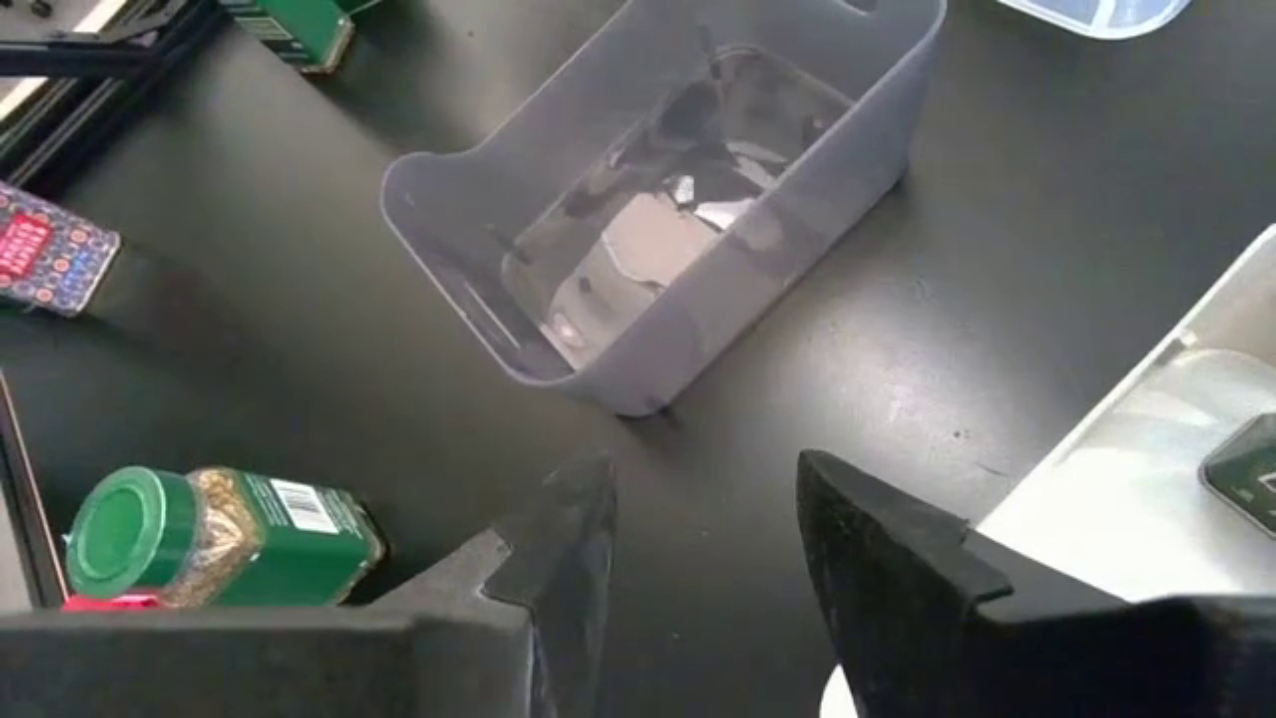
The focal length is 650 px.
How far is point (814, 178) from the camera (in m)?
0.228
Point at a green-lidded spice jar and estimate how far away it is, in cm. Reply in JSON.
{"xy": [214, 537], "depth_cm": 22.6}
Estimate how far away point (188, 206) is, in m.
0.460
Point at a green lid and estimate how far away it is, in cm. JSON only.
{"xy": [134, 527], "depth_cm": 21.4}
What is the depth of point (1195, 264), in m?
0.241
